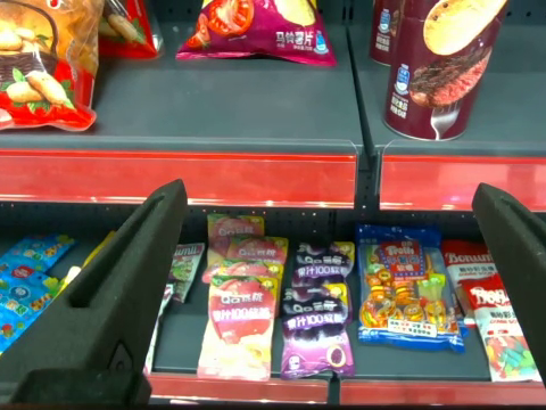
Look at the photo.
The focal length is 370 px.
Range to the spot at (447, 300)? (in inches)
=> 23.1 inches
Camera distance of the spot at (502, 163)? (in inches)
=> 10.1 inches
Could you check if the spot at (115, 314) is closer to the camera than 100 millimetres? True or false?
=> true
